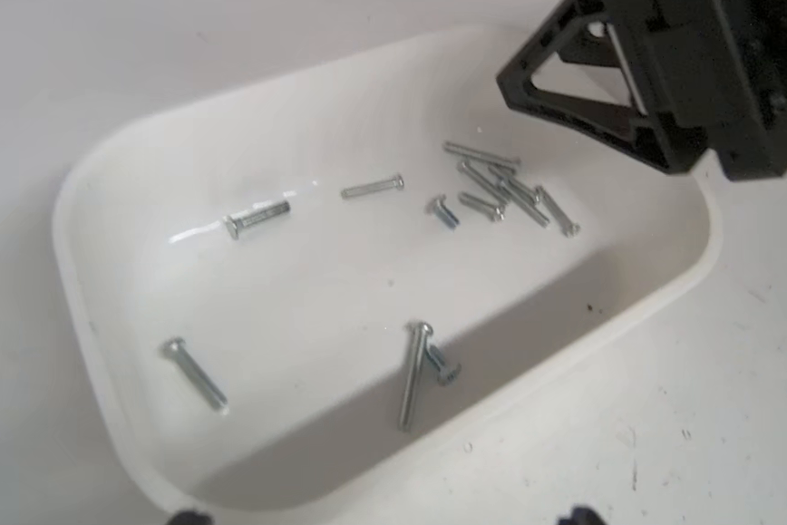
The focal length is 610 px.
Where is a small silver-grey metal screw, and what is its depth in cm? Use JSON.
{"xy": [175, 350], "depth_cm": 25.3}
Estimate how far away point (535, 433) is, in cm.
25.2
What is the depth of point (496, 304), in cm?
28.9
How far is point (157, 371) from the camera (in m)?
0.25
